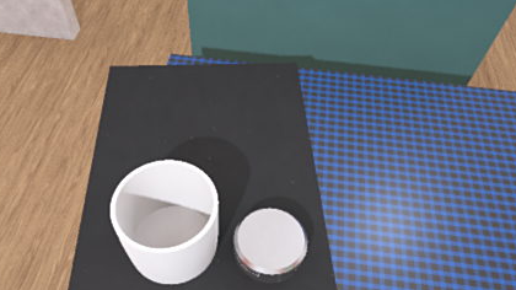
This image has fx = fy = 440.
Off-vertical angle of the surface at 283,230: 90°
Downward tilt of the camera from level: 52°
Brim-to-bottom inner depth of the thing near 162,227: 8.9 centimeters
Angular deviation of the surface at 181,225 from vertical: 90°
